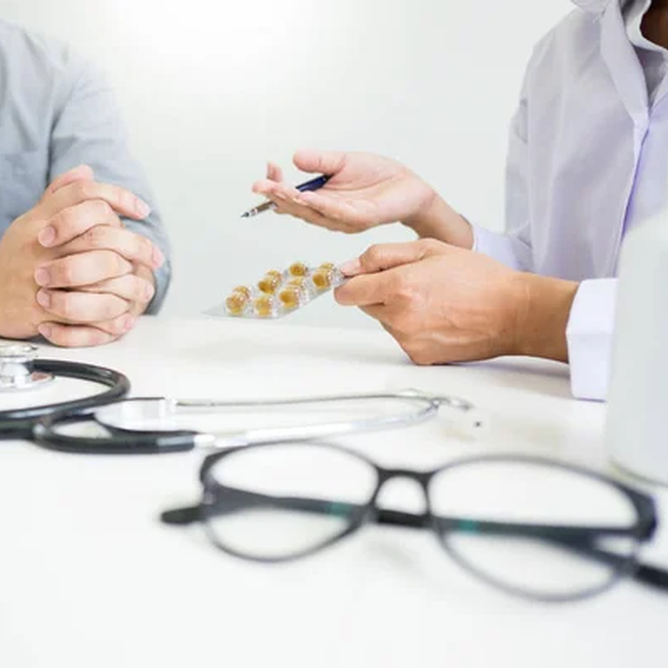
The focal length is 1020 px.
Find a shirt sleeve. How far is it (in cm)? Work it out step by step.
Position in the image: (107, 156)
Endpoints: (80, 62), (164, 299)
Size in pixels = sqrt((164 - 80)^2 + (299 - 62)^2) = 251 px
Real size: about 22.6 cm
Depth = focal length * real size / size in pixels = 1020 * 22.6 / 251 = 91.8 cm
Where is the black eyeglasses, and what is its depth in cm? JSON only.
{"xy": [463, 510], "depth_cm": 35.8}
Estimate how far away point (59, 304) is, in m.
0.633
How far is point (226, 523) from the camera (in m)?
0.344
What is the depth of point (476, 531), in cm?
33.4
